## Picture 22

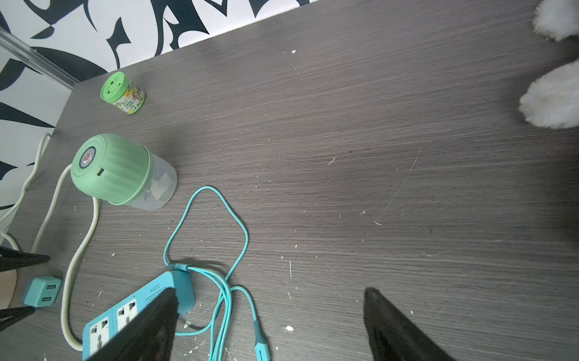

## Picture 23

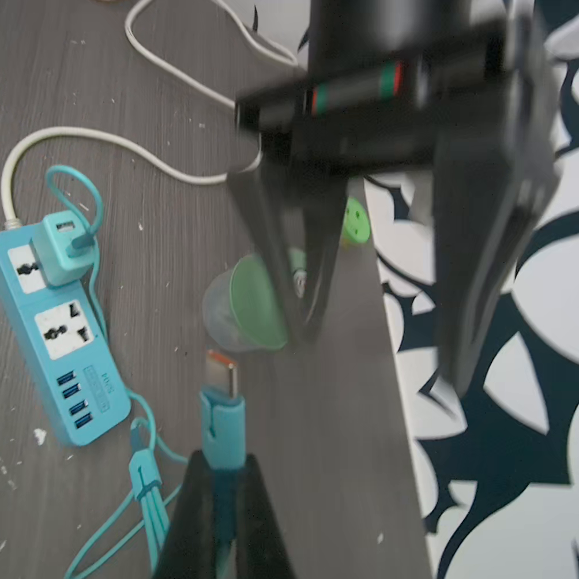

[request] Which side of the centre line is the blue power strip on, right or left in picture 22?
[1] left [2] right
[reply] [1] left
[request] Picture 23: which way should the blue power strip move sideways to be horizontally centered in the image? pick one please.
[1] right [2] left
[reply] [1] right
